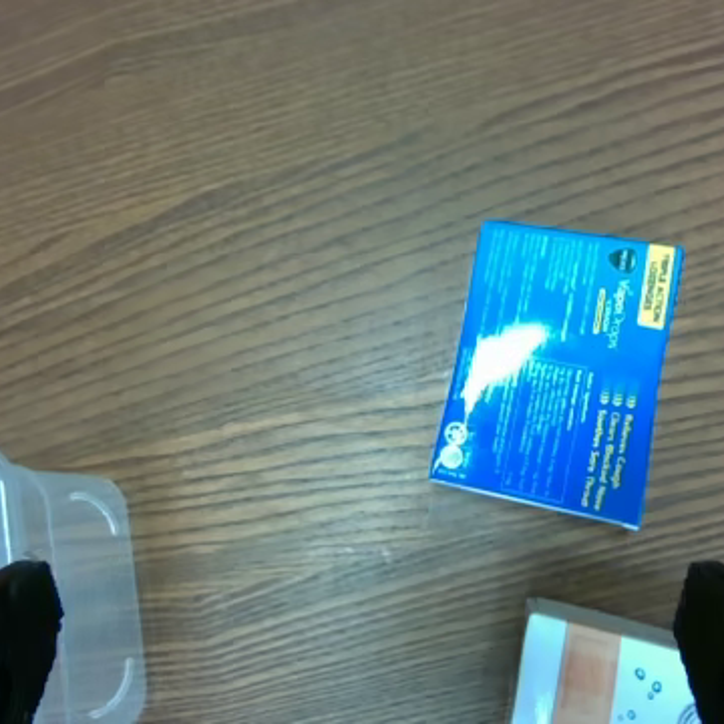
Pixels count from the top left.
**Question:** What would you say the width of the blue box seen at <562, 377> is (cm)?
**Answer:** ~7.9 cm

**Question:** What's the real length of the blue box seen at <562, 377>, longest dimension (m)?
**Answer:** ~0.112 m

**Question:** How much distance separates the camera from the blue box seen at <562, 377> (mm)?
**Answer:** ~262 mm

